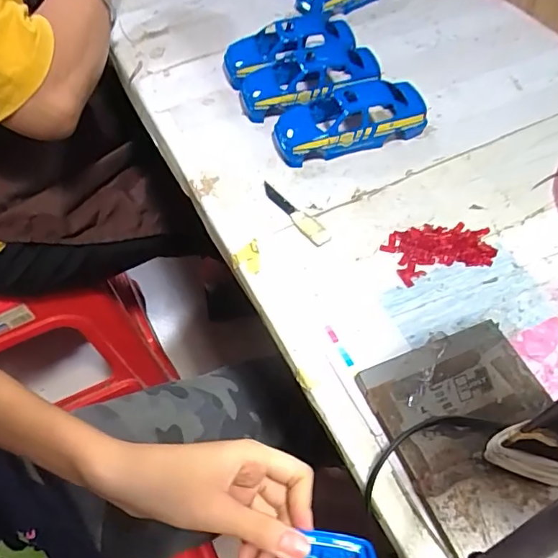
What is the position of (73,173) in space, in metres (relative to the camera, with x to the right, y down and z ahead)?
(-0.244, -0.123, 0.562)

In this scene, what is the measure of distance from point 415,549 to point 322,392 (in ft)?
0.337

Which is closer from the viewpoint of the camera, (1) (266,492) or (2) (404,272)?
(1) (266,492)

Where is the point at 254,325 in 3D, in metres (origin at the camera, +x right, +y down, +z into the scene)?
(-0.062, 0.116, 1.165)

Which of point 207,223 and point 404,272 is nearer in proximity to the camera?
point 404,272

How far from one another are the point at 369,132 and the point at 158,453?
30.9cm

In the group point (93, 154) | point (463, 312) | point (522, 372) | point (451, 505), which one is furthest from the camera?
point (93, 154)

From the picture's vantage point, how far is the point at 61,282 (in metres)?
0.654

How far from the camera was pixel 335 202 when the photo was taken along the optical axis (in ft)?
1.315

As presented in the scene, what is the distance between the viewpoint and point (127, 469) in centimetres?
24.8

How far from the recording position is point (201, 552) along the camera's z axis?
1.707 ft

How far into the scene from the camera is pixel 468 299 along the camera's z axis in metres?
0.344

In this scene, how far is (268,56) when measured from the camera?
0.486 meters

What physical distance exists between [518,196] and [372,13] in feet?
0.941

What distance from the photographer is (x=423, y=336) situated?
0.327m

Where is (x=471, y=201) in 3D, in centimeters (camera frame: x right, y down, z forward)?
(15.0, -5.9, 39.3)

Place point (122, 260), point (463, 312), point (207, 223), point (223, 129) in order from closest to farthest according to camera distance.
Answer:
point (463, 312)
point (207, 223)
point (223, 129)
point (122, 260)

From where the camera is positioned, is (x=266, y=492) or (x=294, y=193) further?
(x=294, y=193)

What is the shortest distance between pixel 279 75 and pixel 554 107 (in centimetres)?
24.8

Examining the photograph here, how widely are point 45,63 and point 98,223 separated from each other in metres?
0.234

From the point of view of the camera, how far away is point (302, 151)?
0.414m

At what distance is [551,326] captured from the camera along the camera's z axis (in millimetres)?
330

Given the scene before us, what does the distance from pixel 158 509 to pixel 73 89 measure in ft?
1.271
